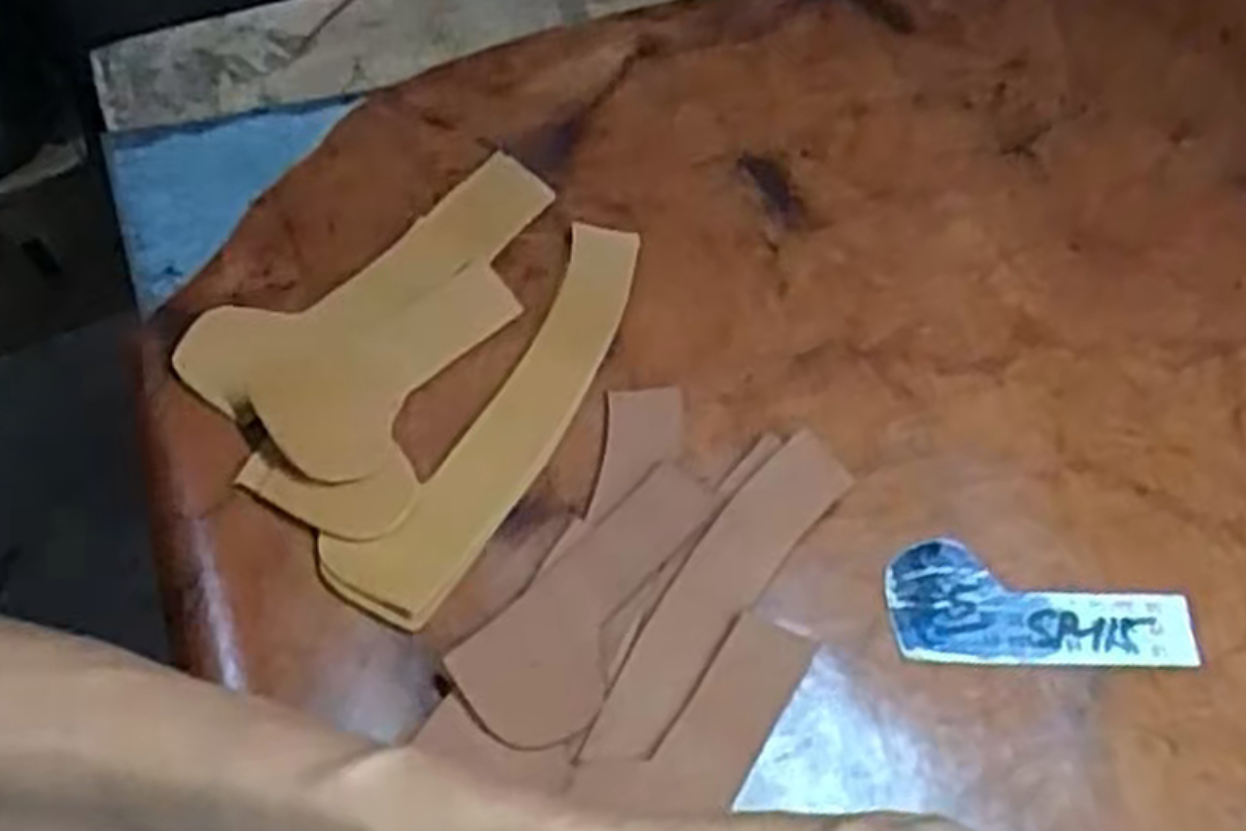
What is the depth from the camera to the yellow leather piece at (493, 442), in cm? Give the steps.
Edges: (640, 239), (344, 599)
Real span across the view ~ 20.7 cm
Span in the image = sqrt((640 - 344)**2 + (599 - 239)**2) = 466 px
Focal length ~ 1250 px
Distance = focal length * real span / span in the image = 1250 * 20.7 / 466 = 55.5 cm
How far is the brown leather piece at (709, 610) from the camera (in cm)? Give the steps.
Edges: (825, 445), (591, 760)
Real span across the view ~ 16.0 cm
Span in the image = sqrt((825 - 591)**2 + (760 - 445)**2) = 392 px
Distance = focal length * real span / span in the image = 1250 * 16.0 / 392 = 51.0 cm
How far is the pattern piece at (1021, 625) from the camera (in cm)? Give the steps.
Edges: (884, 599), (1189, 609)
Real span across the view ~ 12.6 cm
Span in the image = sqrt((1189 - 884)**2 + (609 - 599)**2) = 305 px
Distance = focal length * real span / span in the image = 1250 * 12.6 / 305 = 51.6 cm
